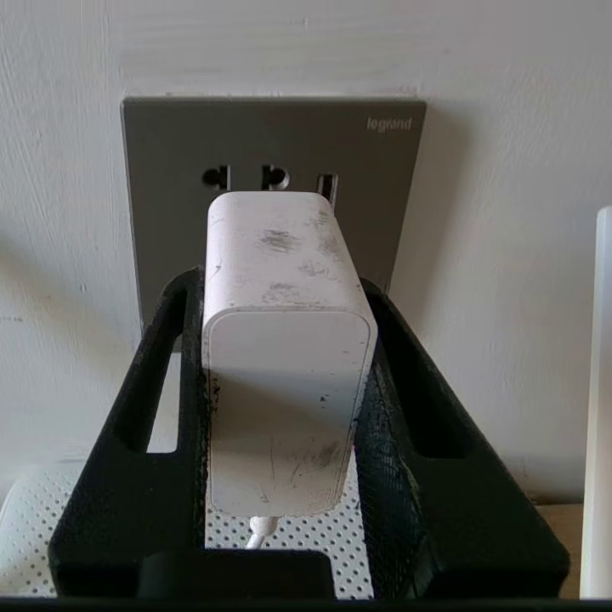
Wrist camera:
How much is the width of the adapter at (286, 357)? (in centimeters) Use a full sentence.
The span of the adapter at (286, 357) from edge to edge is 2.9 centimeters.

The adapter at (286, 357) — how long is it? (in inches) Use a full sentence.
The longest visible dimension of the adapter at (286, 357) is 2.8 inches.

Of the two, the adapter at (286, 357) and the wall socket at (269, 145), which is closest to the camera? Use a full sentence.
Of the wall socket at (269, 145) and the adapter at (286, 357), the one nearer the lens is the adapter.

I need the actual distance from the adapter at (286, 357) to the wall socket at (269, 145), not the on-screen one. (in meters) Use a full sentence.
The wall socket at (269, 145) lies at a distance from the adapter at (286, 357) of about 0.087 meters.

